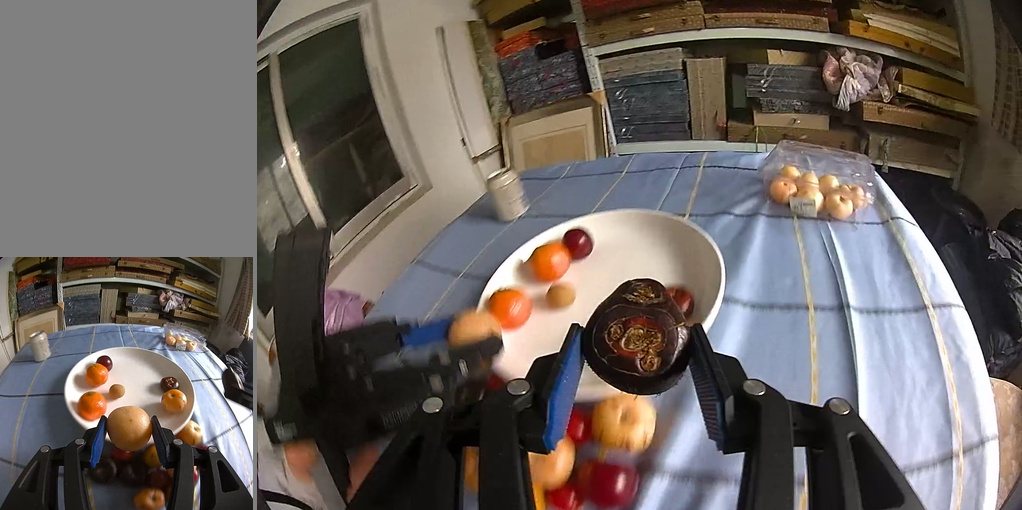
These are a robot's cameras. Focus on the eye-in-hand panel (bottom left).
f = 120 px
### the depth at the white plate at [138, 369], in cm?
30.1

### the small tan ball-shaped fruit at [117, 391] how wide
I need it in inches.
1.2

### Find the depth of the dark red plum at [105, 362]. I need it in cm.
26.1

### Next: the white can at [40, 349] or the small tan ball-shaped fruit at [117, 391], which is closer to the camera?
small tan ball-shaped fruit

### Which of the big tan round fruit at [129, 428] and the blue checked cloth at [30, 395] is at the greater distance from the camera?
blue checked cloth

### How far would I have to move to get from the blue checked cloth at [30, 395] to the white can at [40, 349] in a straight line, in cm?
15.6

